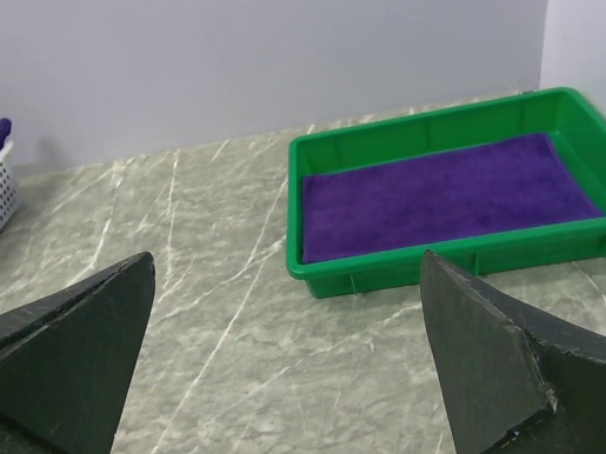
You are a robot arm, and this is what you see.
Q: Measure the surface at <126, 286> to the surface at <470, 181>, straight line.
(1) 68.3 centimetres
(2) 47.8 centimetres
A: (2) 47.8 centimetres
Q: From this vantage point, how far off is the surface at <325, 197>?
(1) 223.3 centimetres
(2) 56.4 centimetres
(3) 444.5 centimetres
(4) 112.2 centimetres
A: (2) 56.4 centimetres
Q: Distance of the surface at <495, 265> from the lens?
(1) 100.3 centimetres
(2) 146.9 centimetres
(3) 68.4 centimetres
(4) 46.7 centimetres
A: (4) 46.7 centimetres
Q: How far away does the surface at <126, 286> sit from the point where this was shot?
(1) 26.3 centimetres
(2) 12.7 centimetres
A: (2) 12.7 centimetres
